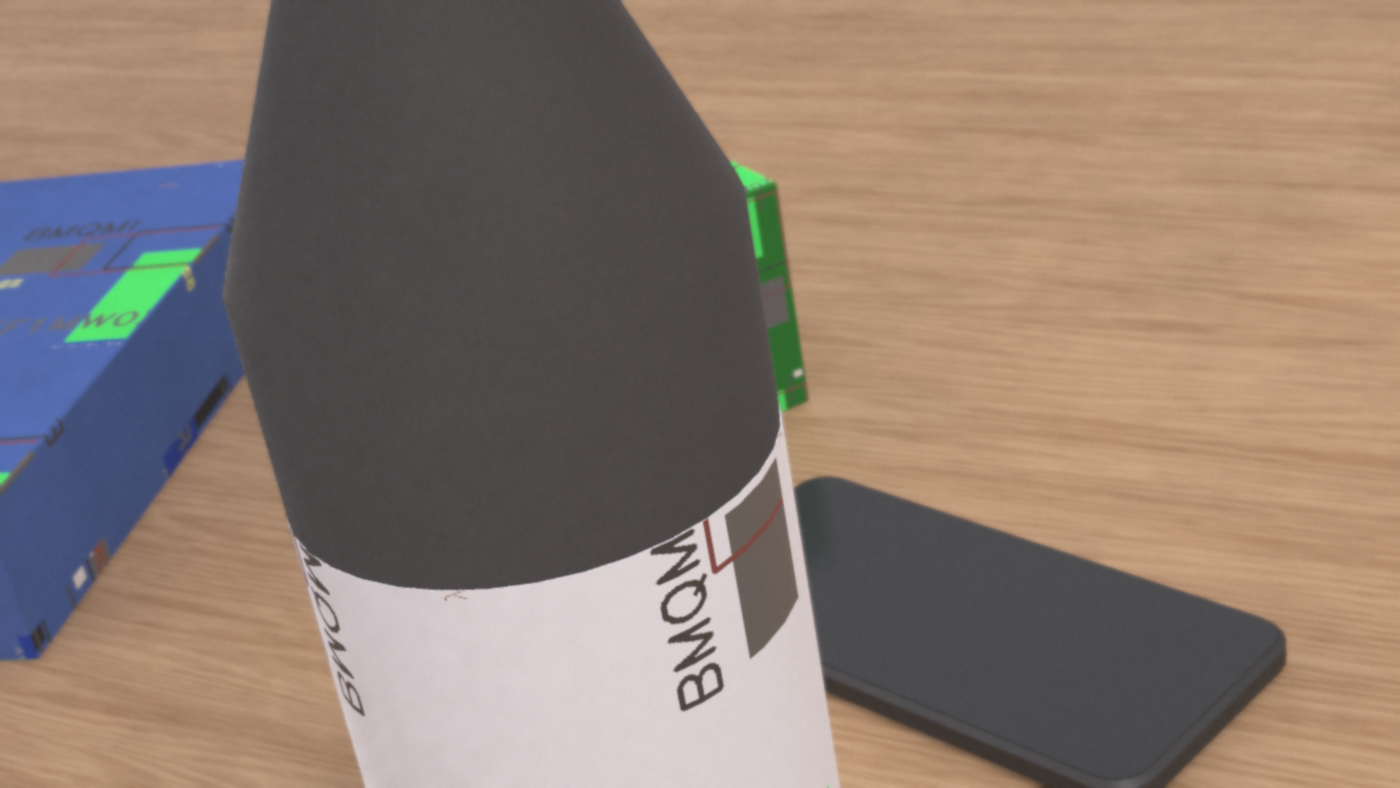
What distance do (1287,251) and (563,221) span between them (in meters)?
0.45

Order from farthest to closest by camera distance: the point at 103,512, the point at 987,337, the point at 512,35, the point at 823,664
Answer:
1. the point at 987,337
2. the point at 103,512
3. the point at 823,664
4. the point at 512,35

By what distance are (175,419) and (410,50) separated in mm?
418

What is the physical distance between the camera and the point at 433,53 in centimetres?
25.9

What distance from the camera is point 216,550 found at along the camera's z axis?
603mm

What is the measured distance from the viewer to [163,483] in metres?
0.64

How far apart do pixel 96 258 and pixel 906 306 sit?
0.27m

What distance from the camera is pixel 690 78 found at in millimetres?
906

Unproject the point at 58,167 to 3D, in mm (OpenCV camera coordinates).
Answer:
(-291, -103, 933)

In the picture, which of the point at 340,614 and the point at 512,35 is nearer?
the point at 512,35

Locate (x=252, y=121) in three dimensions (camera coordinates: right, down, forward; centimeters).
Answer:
(-6.1, -3.7, 27.9)

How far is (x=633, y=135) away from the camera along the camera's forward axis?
270 millimetres

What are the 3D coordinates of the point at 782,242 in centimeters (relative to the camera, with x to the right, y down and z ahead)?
(2.4, -4.4, 60.1)

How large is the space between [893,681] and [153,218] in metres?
0.35

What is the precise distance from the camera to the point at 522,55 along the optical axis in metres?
0.26

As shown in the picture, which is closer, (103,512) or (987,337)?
(103,512)

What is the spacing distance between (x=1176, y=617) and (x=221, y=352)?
34.6cm

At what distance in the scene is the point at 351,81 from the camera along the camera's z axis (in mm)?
261

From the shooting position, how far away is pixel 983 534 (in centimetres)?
53.2

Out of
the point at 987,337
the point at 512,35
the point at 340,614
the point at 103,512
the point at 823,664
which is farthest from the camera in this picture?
the point at 987,337

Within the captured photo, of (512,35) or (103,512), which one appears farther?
(103,512)

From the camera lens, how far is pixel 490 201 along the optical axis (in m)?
0.26
